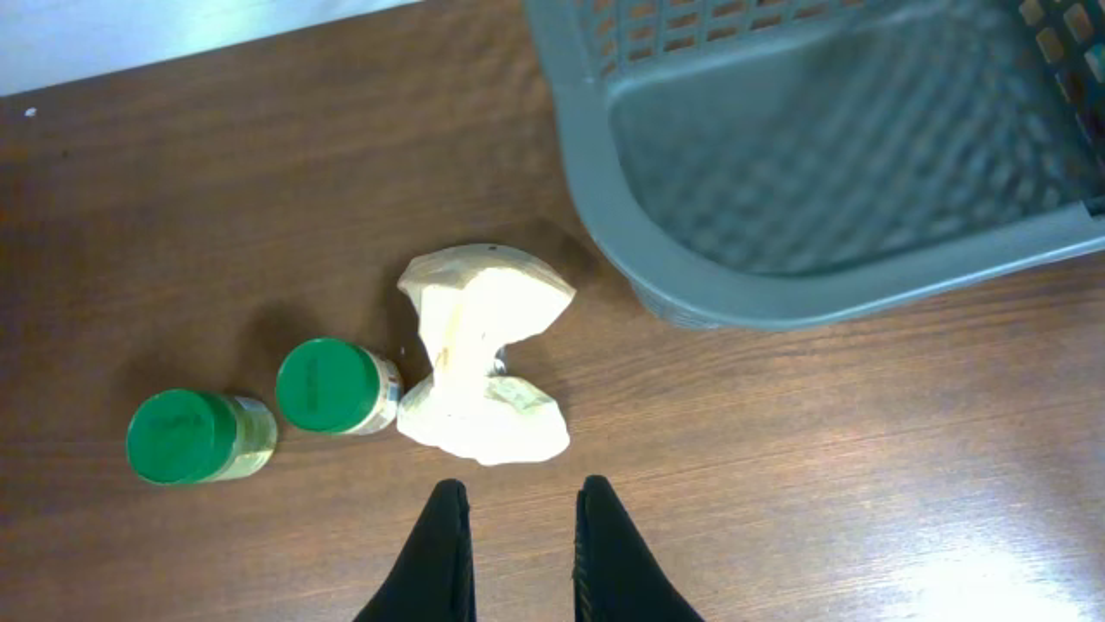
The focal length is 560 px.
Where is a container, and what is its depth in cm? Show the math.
Location: (339, 382)
Edge pixels: (278, 375), (398, 400)
Span in pixels = √((398 - 278)² + (400 - 375)²) = 123 px
Actual span ≈ 8.6 cm
Depth = focal length × actual span / span in pixels = 560 × 8.6 / 123 = 39.2 cm
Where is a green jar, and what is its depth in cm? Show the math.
Location: (201, 434)
Edge pixels: (202, 393), (202, 482)
Span in pixels = 482 - 393 = 89 px
Actual span ≈ 6.2 cm
Depth = focal length × actual span / span in pixels = 560 × 6.2 / 89 = 39.0 cm
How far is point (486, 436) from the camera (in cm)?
41.4
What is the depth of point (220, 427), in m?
0.390
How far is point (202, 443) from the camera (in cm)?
38.3
